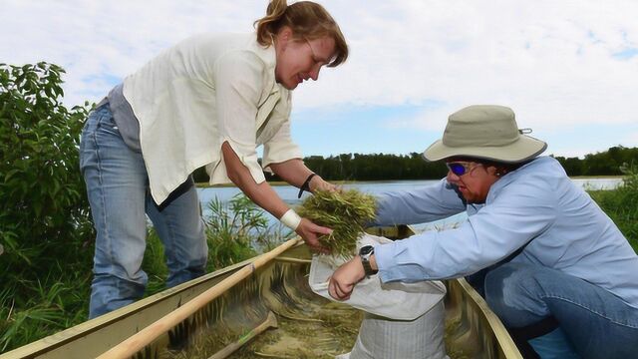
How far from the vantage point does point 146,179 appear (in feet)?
9.91

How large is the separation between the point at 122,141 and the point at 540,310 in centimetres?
215

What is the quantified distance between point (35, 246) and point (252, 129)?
118 inches

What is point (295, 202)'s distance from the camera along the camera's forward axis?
3.25 meters

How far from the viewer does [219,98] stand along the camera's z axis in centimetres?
267

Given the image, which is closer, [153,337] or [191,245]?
[153,337]

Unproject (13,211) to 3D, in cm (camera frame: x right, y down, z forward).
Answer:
(-245, 26, 458)

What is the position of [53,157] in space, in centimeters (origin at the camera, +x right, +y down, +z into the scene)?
(-203, -17, 437)

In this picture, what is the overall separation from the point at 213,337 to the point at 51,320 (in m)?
2.08

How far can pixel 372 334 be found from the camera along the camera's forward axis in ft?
9.21

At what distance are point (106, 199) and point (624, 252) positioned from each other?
243 cm

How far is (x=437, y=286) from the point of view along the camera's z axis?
271cm

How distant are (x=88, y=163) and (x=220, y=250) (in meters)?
4.26

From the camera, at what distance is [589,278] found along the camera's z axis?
2467 mm

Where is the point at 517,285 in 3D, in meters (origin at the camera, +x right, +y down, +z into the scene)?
(0.87, 0.46, 2.49)

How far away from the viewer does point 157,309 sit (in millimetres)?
3008

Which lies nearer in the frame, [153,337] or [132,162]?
[153,337]

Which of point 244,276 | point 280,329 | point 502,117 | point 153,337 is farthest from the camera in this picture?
point 280,329

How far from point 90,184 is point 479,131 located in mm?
1919

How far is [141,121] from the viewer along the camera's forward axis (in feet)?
9.35

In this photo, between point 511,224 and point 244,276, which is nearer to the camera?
point 511,224

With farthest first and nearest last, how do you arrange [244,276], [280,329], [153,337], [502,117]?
[280,329] → [244,276] → [502,117] → [153,337]

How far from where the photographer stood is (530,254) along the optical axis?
2.62 metres
